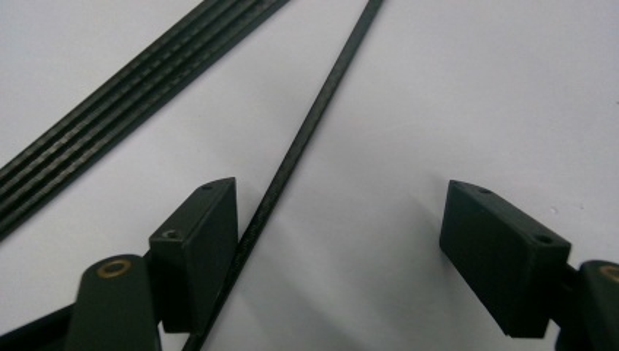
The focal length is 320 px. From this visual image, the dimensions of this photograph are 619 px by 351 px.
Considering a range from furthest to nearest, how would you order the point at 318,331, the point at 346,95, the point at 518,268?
the point at 346,95
the point at 318,331
the point at 518,268

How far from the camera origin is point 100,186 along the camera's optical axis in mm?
111

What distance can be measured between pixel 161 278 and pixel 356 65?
103 millimetres

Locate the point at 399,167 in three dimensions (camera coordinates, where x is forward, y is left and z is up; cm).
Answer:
(11.4, -3.2, 0.3)

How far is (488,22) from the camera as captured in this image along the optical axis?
0.435 ft

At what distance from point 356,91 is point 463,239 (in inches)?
2.67

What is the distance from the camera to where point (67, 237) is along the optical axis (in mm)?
106

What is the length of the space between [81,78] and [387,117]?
120 mm

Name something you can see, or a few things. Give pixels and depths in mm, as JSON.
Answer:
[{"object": "single black rod", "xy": [307, 139], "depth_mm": 117}]

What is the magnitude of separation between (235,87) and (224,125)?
16 millimetres

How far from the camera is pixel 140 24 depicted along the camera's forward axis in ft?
0.428

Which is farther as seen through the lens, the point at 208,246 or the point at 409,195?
the point at 409,195

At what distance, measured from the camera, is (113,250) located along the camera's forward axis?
0.104 meters

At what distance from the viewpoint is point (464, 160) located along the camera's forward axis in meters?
0.115

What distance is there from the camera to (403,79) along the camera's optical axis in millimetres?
124

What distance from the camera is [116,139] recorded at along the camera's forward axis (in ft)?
0.374

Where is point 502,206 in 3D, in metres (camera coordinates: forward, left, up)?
(0.073, -0.045, -0.007)

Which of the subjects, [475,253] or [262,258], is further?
[262,258]
